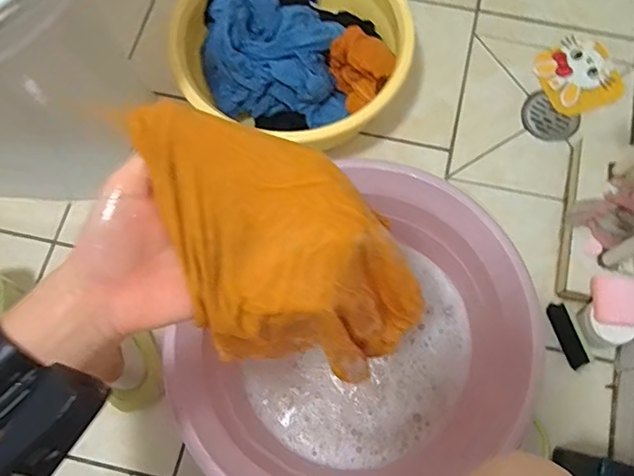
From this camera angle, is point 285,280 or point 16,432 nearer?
point 16,432

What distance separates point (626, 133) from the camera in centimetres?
82.1

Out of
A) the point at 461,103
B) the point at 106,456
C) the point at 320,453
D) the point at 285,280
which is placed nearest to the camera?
the point at 285,280

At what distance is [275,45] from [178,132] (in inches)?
22.76

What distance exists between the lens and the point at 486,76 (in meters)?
0.91

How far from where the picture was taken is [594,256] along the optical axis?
739mm

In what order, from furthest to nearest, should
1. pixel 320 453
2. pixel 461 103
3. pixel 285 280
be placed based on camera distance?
pixel 461 103, pixel 320 453, pixel 285 280

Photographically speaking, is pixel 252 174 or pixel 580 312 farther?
pixel 580 312

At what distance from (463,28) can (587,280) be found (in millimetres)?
532

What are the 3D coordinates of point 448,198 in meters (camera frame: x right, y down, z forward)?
(0.174, -0.052, 0.647)

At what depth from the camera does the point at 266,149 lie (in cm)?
30.1

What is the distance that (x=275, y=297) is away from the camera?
1.029ft

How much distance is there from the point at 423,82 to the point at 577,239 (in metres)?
0.40

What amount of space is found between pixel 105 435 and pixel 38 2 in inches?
24.11

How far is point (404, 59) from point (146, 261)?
60.6cm

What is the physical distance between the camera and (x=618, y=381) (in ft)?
2.34

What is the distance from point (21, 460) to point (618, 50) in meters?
1.08

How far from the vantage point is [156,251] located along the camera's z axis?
29.5 centimetres

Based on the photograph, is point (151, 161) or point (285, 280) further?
point (285, 280)

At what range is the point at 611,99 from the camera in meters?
0.87

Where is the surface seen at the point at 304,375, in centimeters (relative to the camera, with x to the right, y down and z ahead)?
(-1.7, 20.6, 73.7)

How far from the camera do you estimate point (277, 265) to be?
1.021 feet

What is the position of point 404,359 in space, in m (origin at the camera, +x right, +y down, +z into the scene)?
(0.132, 0.182, 0.730)
